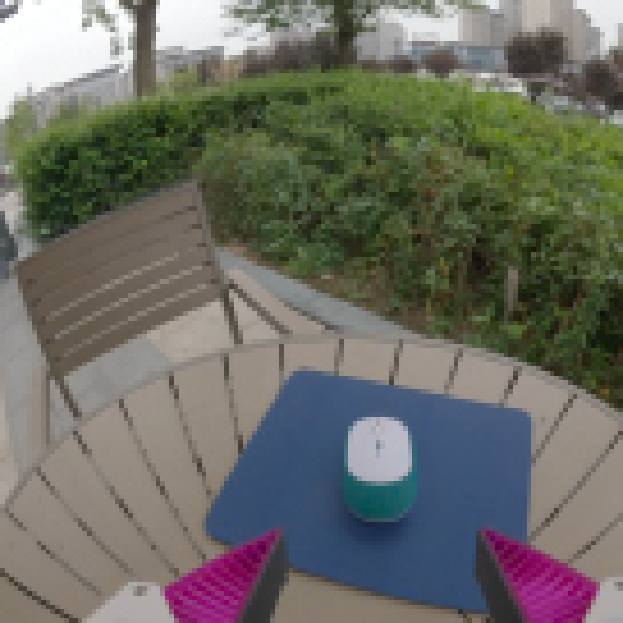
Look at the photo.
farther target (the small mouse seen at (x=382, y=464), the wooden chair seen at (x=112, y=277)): The wooden chair
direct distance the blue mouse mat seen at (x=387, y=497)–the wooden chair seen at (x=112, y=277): 760 millimetres
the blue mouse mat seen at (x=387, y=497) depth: 261 millimetres
